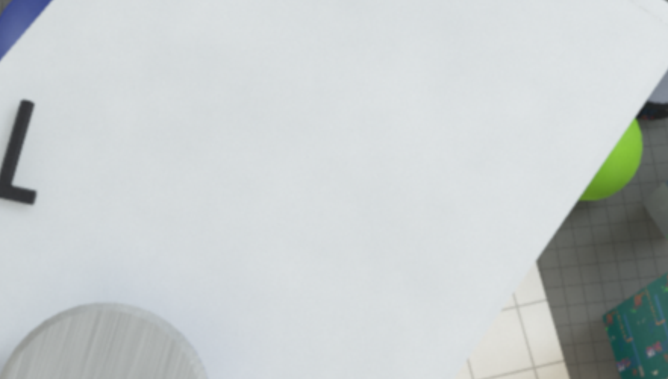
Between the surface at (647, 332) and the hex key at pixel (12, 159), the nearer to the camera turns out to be the hex key at pixel (12, 159).
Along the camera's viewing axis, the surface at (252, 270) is 57 cm out.
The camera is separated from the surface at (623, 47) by 60 cm.
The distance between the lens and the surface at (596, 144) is 59 cm.
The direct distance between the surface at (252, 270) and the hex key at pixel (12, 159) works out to 11 cm.
